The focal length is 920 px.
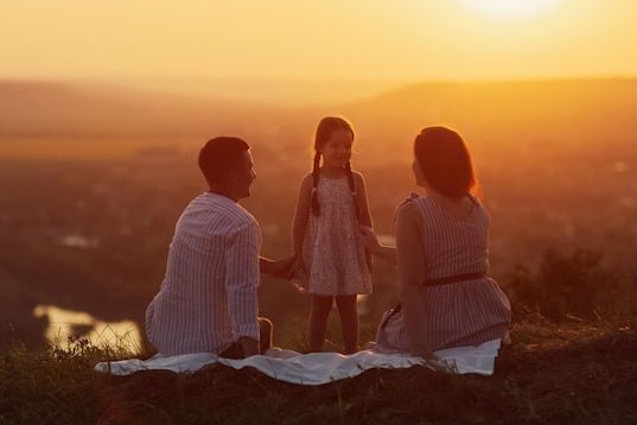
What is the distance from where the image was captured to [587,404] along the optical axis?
4.92 meters

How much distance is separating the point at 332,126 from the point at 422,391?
2300 millimetres

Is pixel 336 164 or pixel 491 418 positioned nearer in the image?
pixel 491 418

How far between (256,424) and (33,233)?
73040mm

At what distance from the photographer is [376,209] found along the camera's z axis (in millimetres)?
68084

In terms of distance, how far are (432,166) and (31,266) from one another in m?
50.9

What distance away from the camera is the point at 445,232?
5.64m

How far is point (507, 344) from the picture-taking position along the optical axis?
5.79 m

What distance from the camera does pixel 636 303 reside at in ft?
26.2

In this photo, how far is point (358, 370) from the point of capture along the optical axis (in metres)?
5.40

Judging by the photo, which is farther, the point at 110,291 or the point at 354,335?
the point at 110,291

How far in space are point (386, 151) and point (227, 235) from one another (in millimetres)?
71903

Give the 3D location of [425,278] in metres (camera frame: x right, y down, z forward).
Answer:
(0.66, 0.41, 5.71)

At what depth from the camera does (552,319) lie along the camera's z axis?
754 centimetres

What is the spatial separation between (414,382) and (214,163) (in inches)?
70.5

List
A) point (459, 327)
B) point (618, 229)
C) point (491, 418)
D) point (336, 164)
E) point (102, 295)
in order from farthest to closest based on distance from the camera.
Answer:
point (618, 229)
point (102, 295)
point (336, 164)
point (459, 327)
point (491, 418)

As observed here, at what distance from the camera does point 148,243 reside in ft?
214

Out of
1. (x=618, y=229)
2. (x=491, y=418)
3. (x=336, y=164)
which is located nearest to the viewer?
(x=491, y=418)

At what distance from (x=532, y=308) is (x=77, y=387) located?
16.2 ft

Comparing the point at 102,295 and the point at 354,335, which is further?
the point at 102,295

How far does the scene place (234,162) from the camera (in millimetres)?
5671

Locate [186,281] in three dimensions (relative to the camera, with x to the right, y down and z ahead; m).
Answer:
(-0.82, 0.43, 5.69)

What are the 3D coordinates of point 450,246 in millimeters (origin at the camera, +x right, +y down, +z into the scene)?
(813, 209, 5667)
